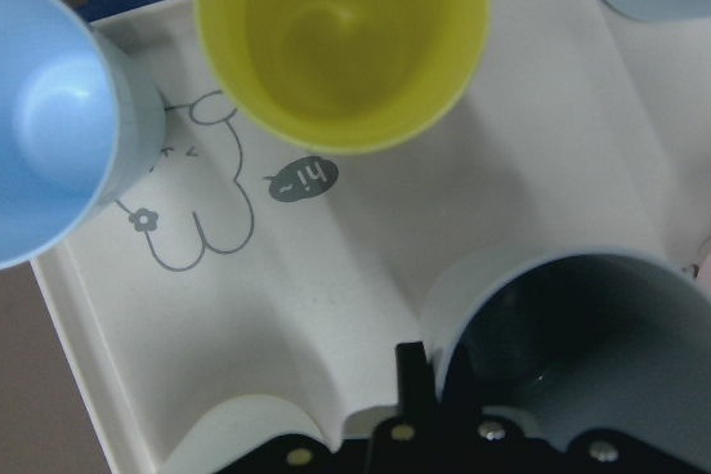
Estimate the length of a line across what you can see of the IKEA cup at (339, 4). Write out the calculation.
Actual span ≈ 7.5 cm
Edge pixels: (195, 4), (487, 4)
Apparent span = 487 - 195 = 292 px
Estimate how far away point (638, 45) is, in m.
0.247
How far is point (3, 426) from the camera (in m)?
0.233
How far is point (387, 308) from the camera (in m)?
0.245
